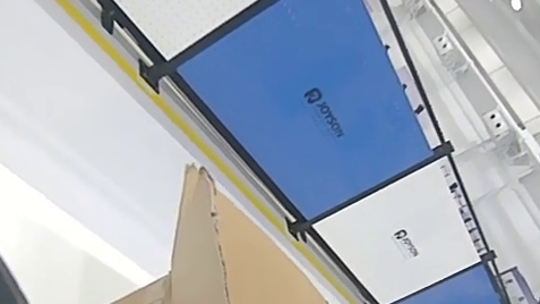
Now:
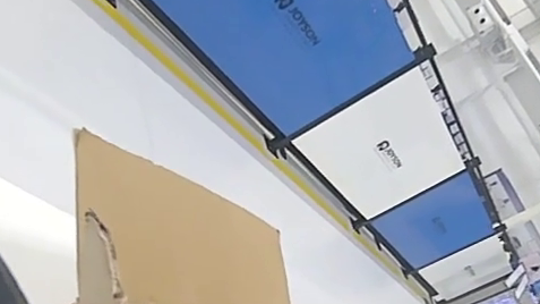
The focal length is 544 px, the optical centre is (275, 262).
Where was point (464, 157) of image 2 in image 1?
[480, 251]
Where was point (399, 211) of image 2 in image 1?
[414, 300]
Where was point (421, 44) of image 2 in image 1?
[440, 142]
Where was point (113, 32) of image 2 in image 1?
[155, 115]
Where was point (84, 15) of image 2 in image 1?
[131, 99]
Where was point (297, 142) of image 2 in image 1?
[317, 226]
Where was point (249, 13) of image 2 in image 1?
[280, 105]
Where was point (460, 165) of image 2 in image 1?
[475, 257]
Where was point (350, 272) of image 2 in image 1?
out of view
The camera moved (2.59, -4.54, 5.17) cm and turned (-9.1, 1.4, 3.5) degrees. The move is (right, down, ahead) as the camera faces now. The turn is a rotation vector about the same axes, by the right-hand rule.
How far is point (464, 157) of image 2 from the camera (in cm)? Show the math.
Match in image 1: (480, 251)
Lens distortion: small
Without the rotation = (480, 251) rotated by (9.1, -1.4, -3.5) degrees = (465, 152)
Shift in y = 152 − 157 = -5 px, too small to triangulate
Estimated depth ≈ 404.7 cm
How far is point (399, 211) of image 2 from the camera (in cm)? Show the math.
Match in image 1: (414, 300)
Lens distortion: small
Without the rotation = (414, 300) rotated by (9.1, -1.4, -3.5) degrees = (400, 205)
Shift in y = 205 − 211 = -6 px, too small to triangulate
Estimated depth ≈ 447.5 cm
